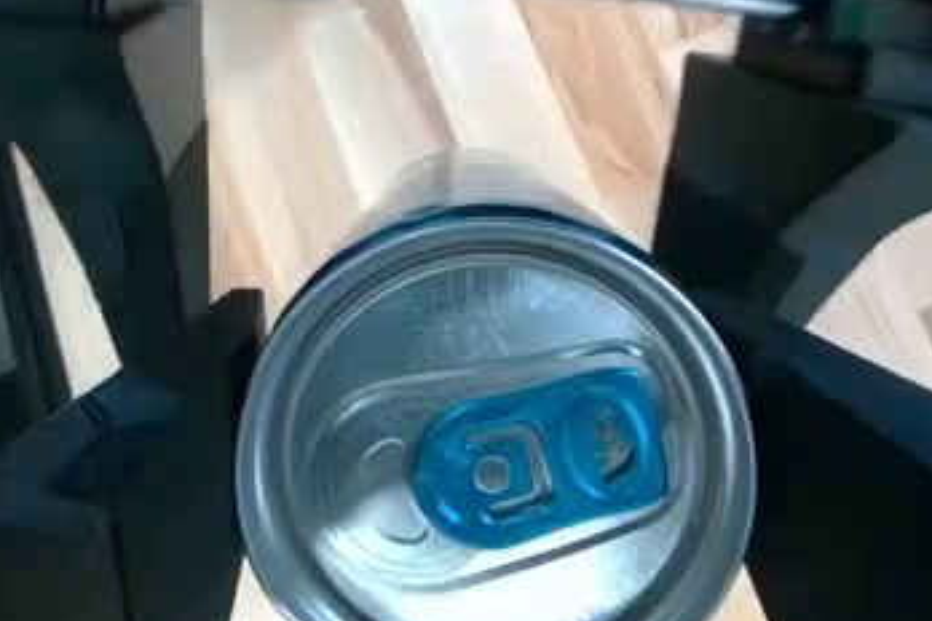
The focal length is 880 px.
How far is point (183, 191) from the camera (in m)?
0.12
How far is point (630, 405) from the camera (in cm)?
9.1
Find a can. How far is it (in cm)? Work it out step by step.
Location: (496, 464)
Edges: (290, 305), (705, 616)
Apparent size = √((705 - 290)² + (616 - 305)²) = 519 px
Real size ≈ 5.4 cm
Distance from the camera = focal length · real size / apparent size = 880 · 5.4 / 519 = 9.2 cm
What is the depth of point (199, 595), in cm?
8.0
